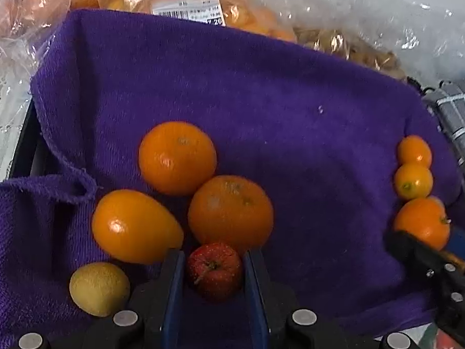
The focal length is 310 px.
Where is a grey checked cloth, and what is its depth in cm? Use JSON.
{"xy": [451, 103], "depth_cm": 29.0}
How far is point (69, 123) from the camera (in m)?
0.15
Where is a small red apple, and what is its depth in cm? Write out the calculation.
Position in the image: (213, 267)
Endpoints: (198, 248), (233, 294)
Apparent size = √((233 - 198)² + (294 - 248)²) = 58 px
Actual size ≈ 2.3 cm
Depth = focal length × actual size / apparent size = 310 × 2.3 / 58 = 12.3 cm
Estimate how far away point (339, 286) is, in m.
0.17
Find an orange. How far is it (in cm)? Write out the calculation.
Position in the image: (176, 154)
Endpoints: (150, 184), (203, 131)
Apparent size = √((203 - 150)² + (184 - 131)²) = 75 px
Actual size ≈ 3.8 cm
Depth = focal length × actual size / apparent size = 310 × 3.8 / 75 = 15.7 cm
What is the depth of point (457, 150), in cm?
28.4
